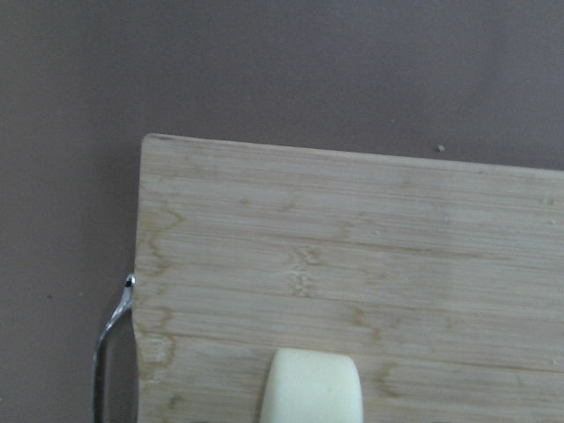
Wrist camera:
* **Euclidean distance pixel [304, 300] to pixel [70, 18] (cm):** 16.6
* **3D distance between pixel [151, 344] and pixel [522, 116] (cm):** 19.5
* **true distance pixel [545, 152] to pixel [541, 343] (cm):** 8.5
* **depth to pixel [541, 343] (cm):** 17.5
